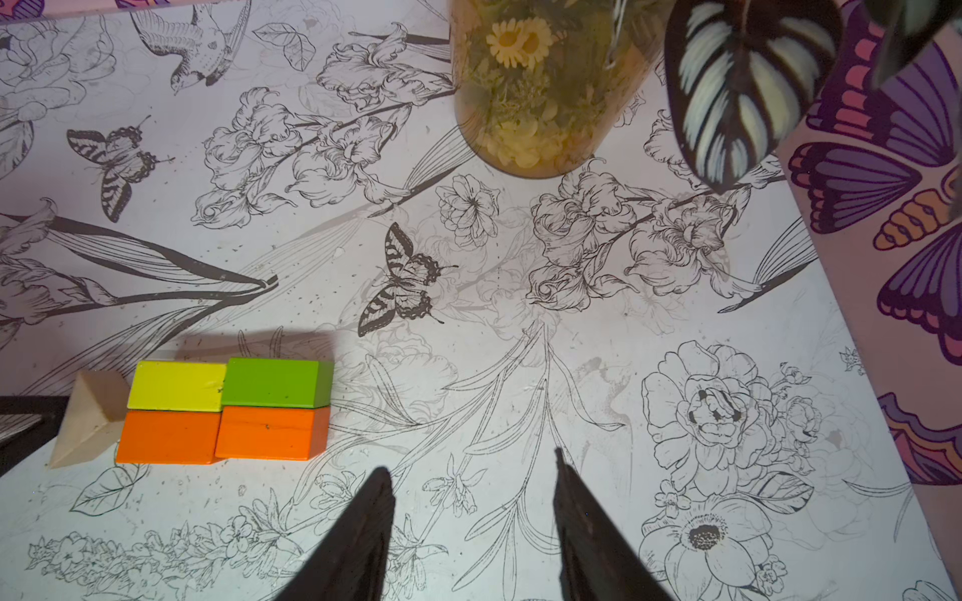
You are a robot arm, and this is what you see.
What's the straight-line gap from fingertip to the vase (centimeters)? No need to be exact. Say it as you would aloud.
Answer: Twenty-one centimetres
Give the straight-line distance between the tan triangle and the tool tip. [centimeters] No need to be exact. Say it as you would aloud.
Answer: Twenty-eight centimetres
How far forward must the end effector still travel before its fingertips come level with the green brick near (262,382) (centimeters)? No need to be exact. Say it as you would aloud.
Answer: Eleven centimetres
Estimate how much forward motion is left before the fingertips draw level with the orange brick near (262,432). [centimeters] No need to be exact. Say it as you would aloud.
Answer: Ten centimetres
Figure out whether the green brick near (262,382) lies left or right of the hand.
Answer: Left
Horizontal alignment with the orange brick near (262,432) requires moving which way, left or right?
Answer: Left
